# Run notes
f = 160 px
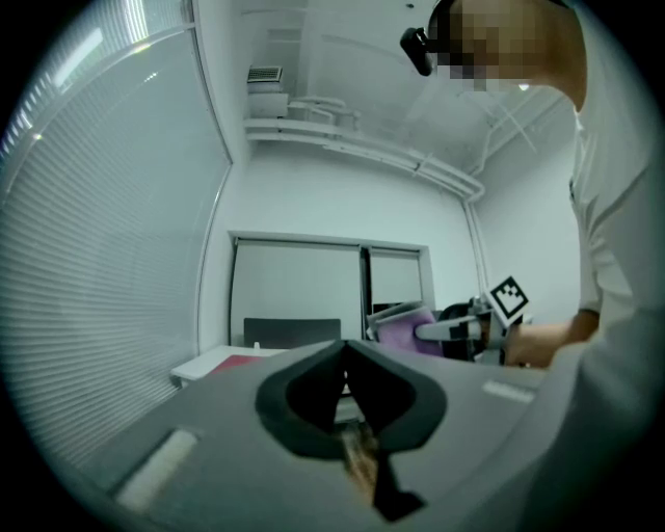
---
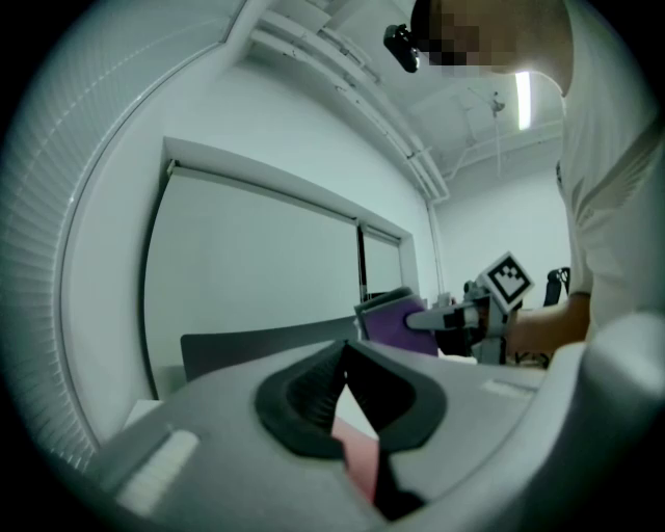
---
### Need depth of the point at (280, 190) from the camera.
0.95 metres

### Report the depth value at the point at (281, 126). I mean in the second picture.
0.84 metres

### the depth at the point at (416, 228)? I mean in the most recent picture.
2.10 metres

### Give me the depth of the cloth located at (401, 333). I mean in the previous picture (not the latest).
0.26 metres

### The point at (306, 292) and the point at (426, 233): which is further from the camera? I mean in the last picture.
the point at (426, 233)

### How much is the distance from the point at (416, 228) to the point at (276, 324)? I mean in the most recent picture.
2.14 metres

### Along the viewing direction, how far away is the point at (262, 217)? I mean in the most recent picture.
0.85 metres

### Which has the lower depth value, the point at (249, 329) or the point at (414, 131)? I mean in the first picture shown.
the point at (249, 329)

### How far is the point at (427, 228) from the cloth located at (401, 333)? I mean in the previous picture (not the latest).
2.18 metres

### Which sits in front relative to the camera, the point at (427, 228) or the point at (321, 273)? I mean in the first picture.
the point at (321, 273)

